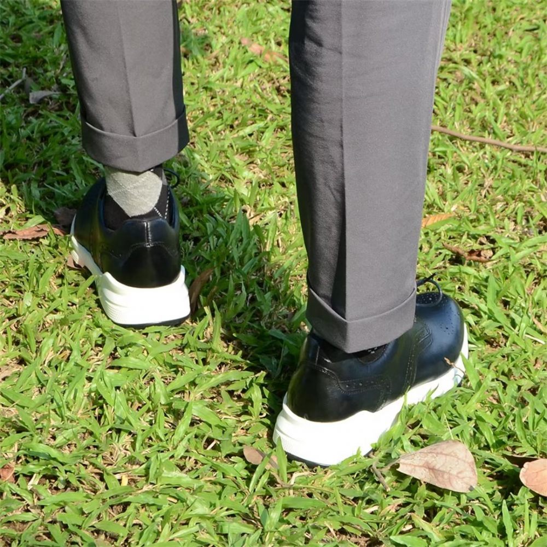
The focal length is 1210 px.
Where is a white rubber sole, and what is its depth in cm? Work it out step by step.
Position in the image: (357, 425)
Endpoints: (286, 451), (464, 374)
Apparent size = √((464 − 286)² + (451 − 374)²) = 194 px
True size ≈ 20.8 cm
Depth = focal length × true size ÷ apparent size = 1210 × 20.8 ÷ 194 = 129.7 cm
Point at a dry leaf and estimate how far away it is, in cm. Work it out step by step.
Position in the image: (442, 466)
Endpoints: (397, 459), (476, 471)
Apparent size = √((476 − 397)² + (471 − 459)²) = 80 px
True size ≈ 8.5 cm
Depth = focal length × true size ÷ apparent size = 1210 × 8.5 ÷ 80 = 128.6 cm
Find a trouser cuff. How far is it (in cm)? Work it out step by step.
Position in the image: (135, 146)
Endpoints: (86, 149), (187, 141)
Apparent size = √((187 − 86)² + (149 − 141)²) = 101 px
True size ≈ 11.5 cm
Depth = focal length × true size ÷ apparent size = 1210 × 11.5 ÷ 101 = 137.8 cm
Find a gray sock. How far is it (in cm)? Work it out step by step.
Position in the image: (134, 189)
Endpoints: (106, 184), (159, 193)
Apparent size = √((159 − 106)² + (193 − 184)²) = 54 px
True size ≈ 6.3 cm
Depth = focal length × true size ÷ apparent size = 1210 × 6.3 ÷ 54 = 141.2 cm
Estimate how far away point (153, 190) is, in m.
1.422
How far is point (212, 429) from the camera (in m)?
1.355
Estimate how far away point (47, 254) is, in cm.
157.5
